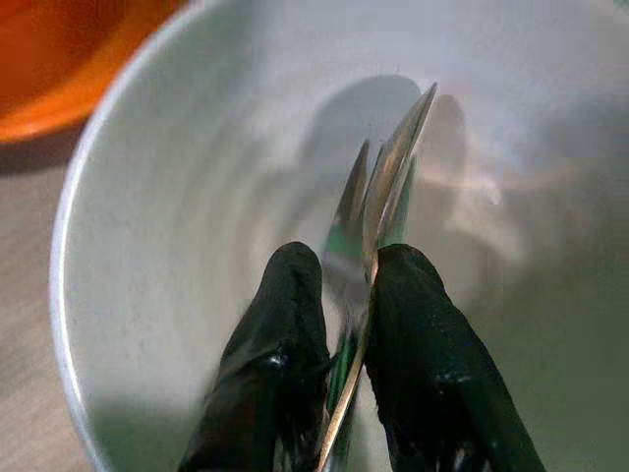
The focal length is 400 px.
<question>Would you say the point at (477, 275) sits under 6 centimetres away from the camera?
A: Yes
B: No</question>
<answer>B: No</answer>
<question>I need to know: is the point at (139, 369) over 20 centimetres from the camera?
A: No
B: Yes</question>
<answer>A: No</answer>
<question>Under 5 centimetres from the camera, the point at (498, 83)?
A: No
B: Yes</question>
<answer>A: No</answer>
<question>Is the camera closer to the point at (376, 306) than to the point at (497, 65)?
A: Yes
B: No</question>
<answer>A: Yes</answer>
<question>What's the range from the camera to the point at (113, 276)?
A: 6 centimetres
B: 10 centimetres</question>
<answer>B: 10 centimetres</answer>
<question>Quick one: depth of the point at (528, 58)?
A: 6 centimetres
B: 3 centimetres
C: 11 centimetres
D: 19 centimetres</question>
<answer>C: 11 centimetres</answer>
